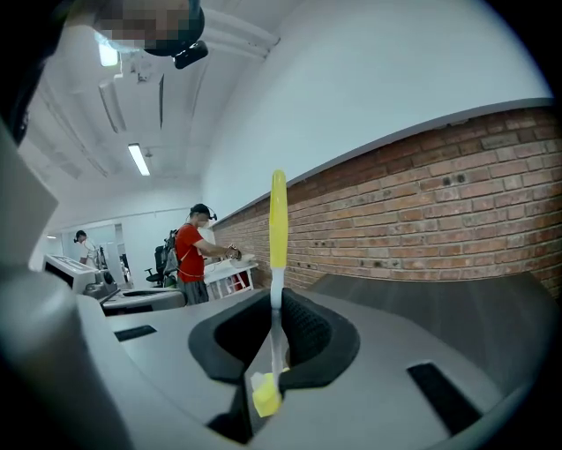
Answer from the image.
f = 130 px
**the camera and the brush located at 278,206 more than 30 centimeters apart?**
no

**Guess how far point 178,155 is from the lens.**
237.5 centimeters

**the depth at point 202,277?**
109.0 centimeters

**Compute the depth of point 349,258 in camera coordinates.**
73.9 centimeters

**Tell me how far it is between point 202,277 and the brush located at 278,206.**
132.3 centimeters

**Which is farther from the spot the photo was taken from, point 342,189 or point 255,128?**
point 255,128

